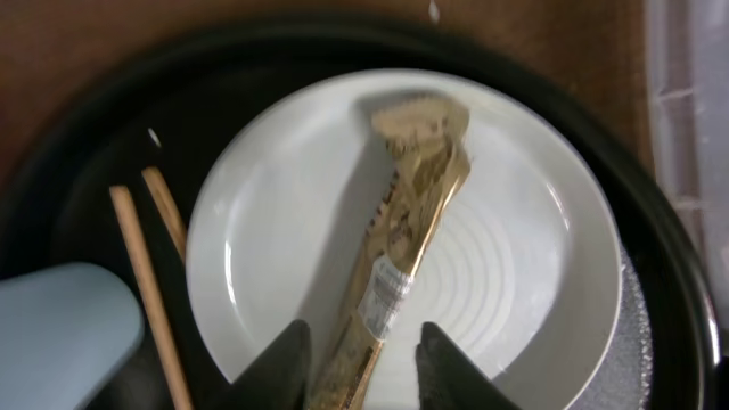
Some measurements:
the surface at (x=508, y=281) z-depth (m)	0.17
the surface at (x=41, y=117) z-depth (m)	0.19
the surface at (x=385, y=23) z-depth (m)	0.15
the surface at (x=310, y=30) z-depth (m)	0.15
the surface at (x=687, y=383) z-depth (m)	0.17
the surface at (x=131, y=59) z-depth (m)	0.17
